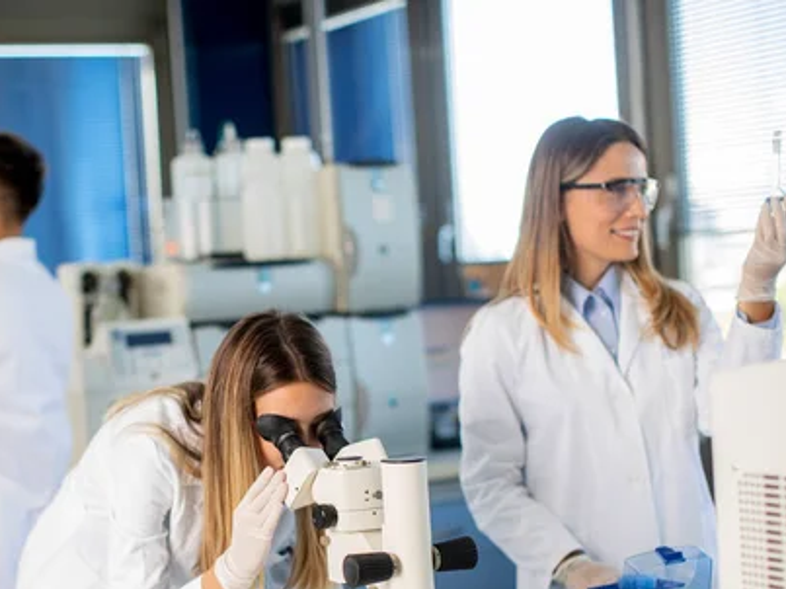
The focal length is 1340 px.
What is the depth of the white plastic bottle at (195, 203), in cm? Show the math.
Opposite edges: (189, 129), (196, 259)
Real size: about 35.8 cm
Size in the image = sqrt((196 - 189)^2 + (259 - 129)^2) = 130 px
Depth = focal length * real size / size in the image = 1340 * 35.8 / 130 = 369.0 cm
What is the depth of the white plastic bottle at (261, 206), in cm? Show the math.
Opposite edges: (260, 137), (266, 261)
Real size: about 34.3 cm
Size in the image = sqrt((266 - 260)^2 + (261 - 137)^2) = 124 px
Depth = focal length * real size / size in the image = 1340 * 34.3 / 124 = 370.7 cm
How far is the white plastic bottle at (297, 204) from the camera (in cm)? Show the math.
Opposite edges: (298, 136), (305, 258)
Real size: about 34.4 cm
Size in the image = sqrt((305 - 298)^2 + (258 - 136)^2) = 122 px
Depth = focal length * real size / size in the image = 1340 * 34.4 / 122 = 377.8 cm
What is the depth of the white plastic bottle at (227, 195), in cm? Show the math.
Opposite edges: (228, 121), (227, 255)
Real size: about 37.0 cm
Size in the image = sqrt((228 - 227)^2 + (255 - 121)^2) = 134 px
Depth = focal length * real size / size in the image = 1340 * 37.0 / 134 = 370.0 cm
